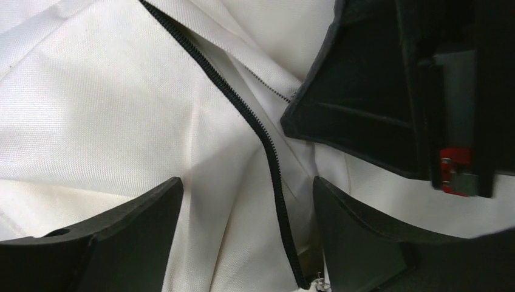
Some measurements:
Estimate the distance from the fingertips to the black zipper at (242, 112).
About 1.6 inches.
